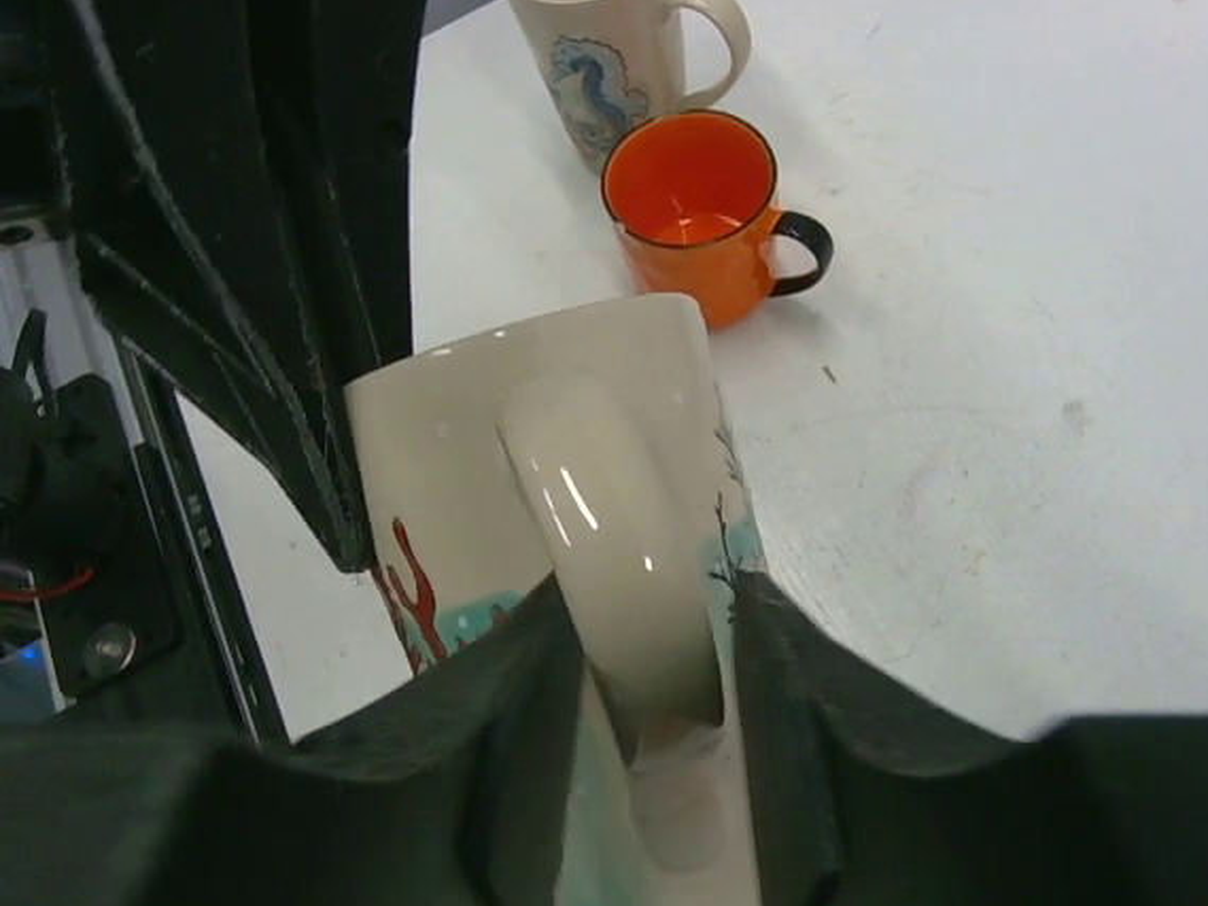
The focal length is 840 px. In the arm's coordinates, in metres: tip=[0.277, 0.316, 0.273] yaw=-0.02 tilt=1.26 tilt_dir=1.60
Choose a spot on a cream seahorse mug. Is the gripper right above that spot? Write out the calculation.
Cream seahorse mug: pixel (606, 54)
Going straight down, the gripper lands at: (658, 590)
Error right in the image ≈ -0.056 m
Error up in the image ≈ 0.328 m
Image right, in the arm's axes = (cos(yaw), sin(yaw)) = (cos(-0.02), sin(-0.02)) = (1.000, -0.020)
Image up, in the arm's axes = (-sin(yaw), cos(yaw)) = (0.020, 1.000)
Move = error right · image right + error up · image up = -0.056 · (1.000, -0.020) + 0.328 · (0.020, 1.000) = (-0.049, 0.329) m
New position = tip + move = (0.277, 0.316) + (-0.049, 0.329) = (0.228, 0.645) m
Length of the move = √((-0.049)² + 0.329²) = 0.333 m
Lined up (within 0.02 m)? 0.333 ≥ 0.02, so no
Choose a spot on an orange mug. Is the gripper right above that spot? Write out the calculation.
Orange mug: pixel (691, 213)
Going straight down, the gripper lands at: (658, 590)
Error right in the image ≈ -0.023 m, ignoring height (the point only appears right of the landing spot because of the viewpoint)
Error up in the image ≈ 0.299 m
Image right, in the arm's axes = (cos(yaw), sin(yaw)) = (cos(-0.02), sin(-0.02)) = (1.000, -0.020)
Image up, in the arm's axes = (-sin(yaw), cos(yaw)) = (0.020, 1.000)
Move = error right · image right + error up · image up = -0.023 · (1.000, -0.020) + 0.299 · (0.020, 1.000) = (-0.017, 0.299) m
New position = tip + move = (0.277, 0.316) + (-0.017, 0.299) = (0.260, 0.615) m
Length of the move = √((-0.017)² + 0.299²) = 0.299 m
Lined up (within 0.02 m)? 0.299 ≥ 0.02, so no
